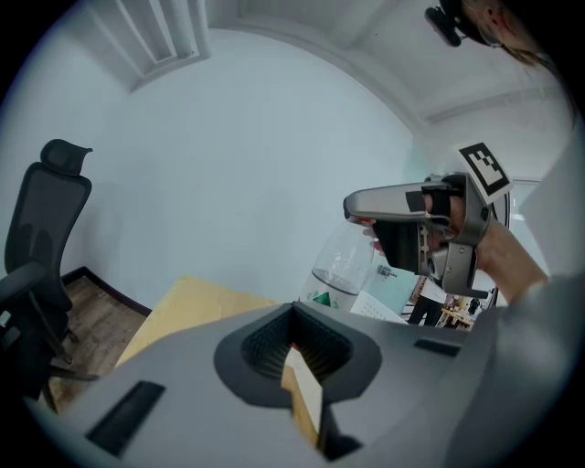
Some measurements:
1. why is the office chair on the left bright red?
it isn't, it's black
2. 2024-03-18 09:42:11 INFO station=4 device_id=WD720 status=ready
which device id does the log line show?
WD720
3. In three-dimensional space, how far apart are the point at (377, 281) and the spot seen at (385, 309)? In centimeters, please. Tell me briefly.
Straight line: 83.6cm.
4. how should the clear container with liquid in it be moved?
slowly, keeping it upright
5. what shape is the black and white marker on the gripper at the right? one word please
square
